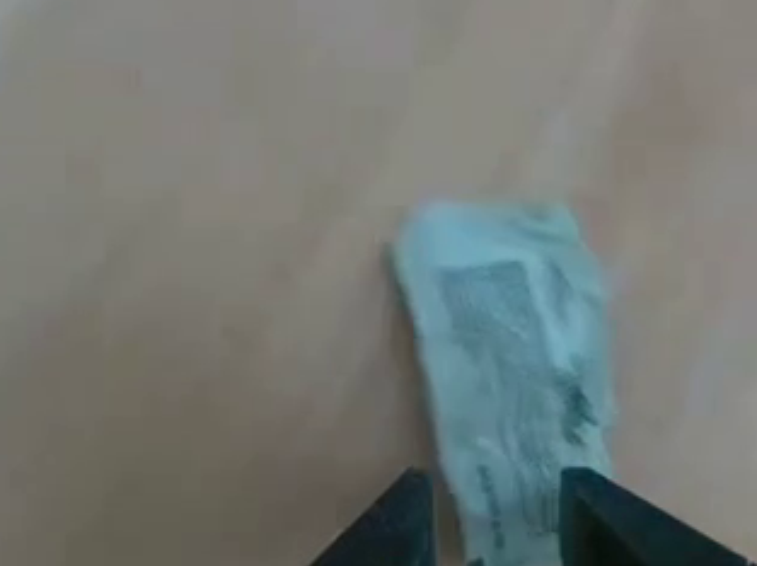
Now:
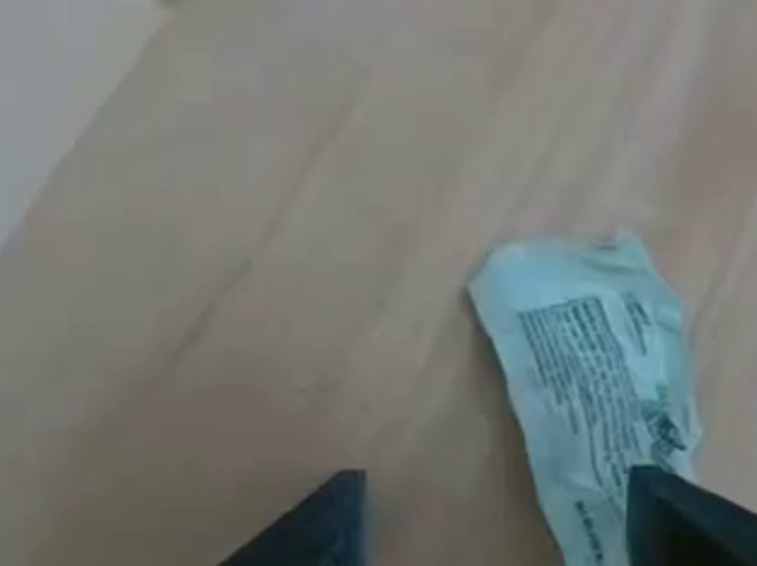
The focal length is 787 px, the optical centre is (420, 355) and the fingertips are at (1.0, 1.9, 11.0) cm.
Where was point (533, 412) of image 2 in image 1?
[444, 370]
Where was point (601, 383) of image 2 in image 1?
[515, 348]
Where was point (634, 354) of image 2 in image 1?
[553, 322]
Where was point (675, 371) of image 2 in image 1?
[593, 343]
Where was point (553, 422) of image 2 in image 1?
[463, 383]
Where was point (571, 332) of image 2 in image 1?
[491, 295]
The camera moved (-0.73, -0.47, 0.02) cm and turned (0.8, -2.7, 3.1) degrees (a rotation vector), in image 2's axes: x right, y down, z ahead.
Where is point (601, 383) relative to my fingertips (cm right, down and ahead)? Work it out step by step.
Same point in image 1: (515, 348)
Lens distortion: small
Without the rotation = (515, 348) rotated by (-0.8, 2.7, -3.1) degrees = (553, 353)
Shift in x = 553 − 601 = -48 px
Pixels from centre = 553 − 420 = 133 px
Depth = (focal length × move right − pixels from centre × move ahead) / shift = (787 × (-0.73) − 133 × 0.02) / (-48) = (-574.51 − 2.66) / (-48) = -577.17 / (-48) = 12.0 cm
Right of the camera = (x − centre x) × depth / focal length = (601 − 420) × 12.0 / 787 = 2.8 cm
Down from the camera = (y − centre y) × depth / focal length = (383 − 355) × 12.0 / 787 = 0.4 cm
From the fingertips = (right, down, depth) − fingertips = (2.8, 0.4, 12.0) − (1.0, 1.9, 11.0) = (1.8, -1.5, 1.0) cm
Between the fingers? maybe
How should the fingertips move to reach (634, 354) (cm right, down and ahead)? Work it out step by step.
Same point in image 1: (553, 322)
Lens distortion: small
Without the rotation = (553, 322) rotated by (-0.8, 2.7, -3.1) degrees = (590, 325)
Shift in x = 590 − 634 = -44 px
Pixels from centre = 590 − 420 = 170 px
Depth = (focal length × move right − pixels from centre × move ahead) / shift = (787 × (-0.73) − 170 × 0.02) / (-44) = (-574.51 − 3.4) / (-44) = -577.91 / (-44) = 13.1 cm
Right of the camera = (x − centre x) × depth / focal length = (634 − 420) × 13.1 / 787 = 3.6 cm
Down from the camera = (y − centre y) × depth / focal length = (354 − 355) × 13.1 / 787 = 0.0 cm
From the fingertips = (right, down, depth) − fingertips = (3.6, 0.0, 13.1) − (1.0, 1.9, 11.0) = (2.6, -1.9, 2.1) cm
Between the fingers? no
